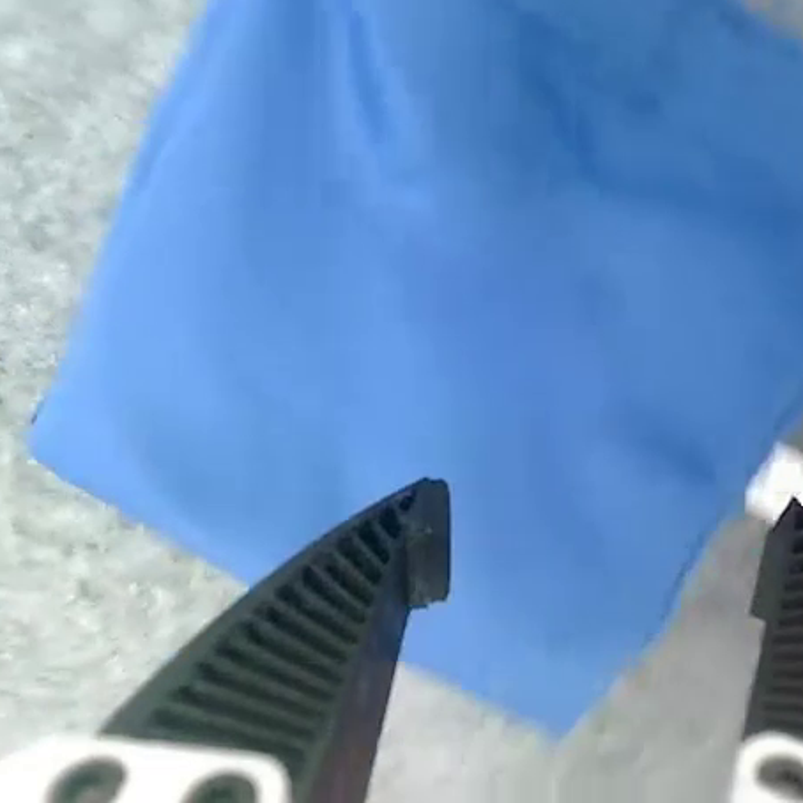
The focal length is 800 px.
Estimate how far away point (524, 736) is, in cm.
22.0
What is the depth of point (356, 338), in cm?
19.3
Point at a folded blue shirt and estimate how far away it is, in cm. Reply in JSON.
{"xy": [508, 275], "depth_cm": 18.7}
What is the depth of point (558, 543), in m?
0.204
